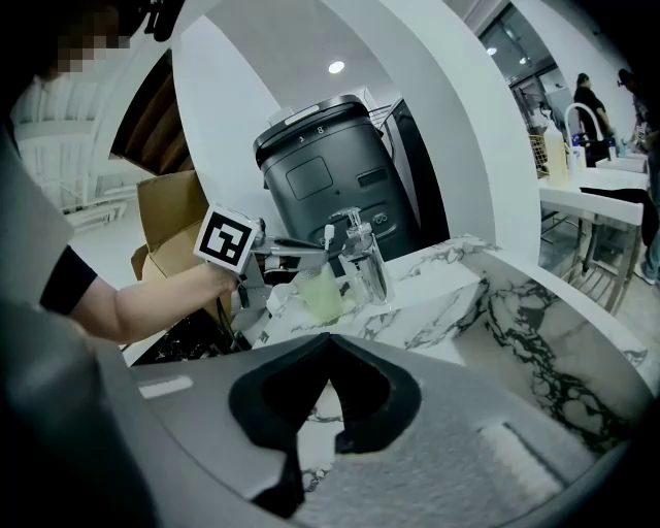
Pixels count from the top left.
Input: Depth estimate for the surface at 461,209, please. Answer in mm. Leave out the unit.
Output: 360
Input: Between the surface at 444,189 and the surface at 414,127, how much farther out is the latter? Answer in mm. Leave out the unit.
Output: 98
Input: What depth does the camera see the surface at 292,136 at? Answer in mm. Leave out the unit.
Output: 481
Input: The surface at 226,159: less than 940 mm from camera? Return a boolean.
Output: true
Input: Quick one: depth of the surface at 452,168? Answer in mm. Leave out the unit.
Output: 322
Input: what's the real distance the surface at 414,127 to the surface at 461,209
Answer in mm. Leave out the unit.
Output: 453
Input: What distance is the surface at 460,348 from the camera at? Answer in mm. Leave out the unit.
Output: 228
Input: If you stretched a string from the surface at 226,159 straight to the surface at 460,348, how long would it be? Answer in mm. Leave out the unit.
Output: 1049
